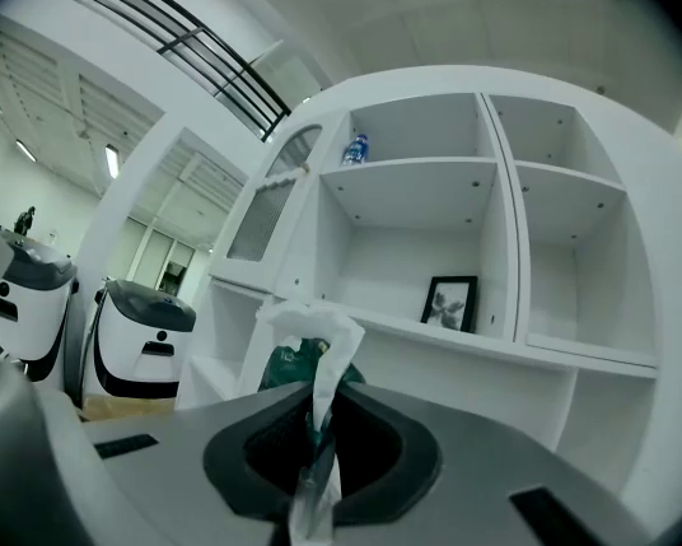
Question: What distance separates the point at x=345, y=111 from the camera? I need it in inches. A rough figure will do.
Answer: Depth: 21 inches.

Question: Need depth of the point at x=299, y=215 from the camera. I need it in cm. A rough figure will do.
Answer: Maybe 42 centimetres.

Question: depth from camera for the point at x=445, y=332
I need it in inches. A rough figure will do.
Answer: Close to 9 inches.

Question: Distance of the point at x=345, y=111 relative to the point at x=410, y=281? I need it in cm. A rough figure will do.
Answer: approx 57 centimetres

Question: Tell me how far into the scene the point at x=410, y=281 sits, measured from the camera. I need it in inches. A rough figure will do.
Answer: 20 inches or so.

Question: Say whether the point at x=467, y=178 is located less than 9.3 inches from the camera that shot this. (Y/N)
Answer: N

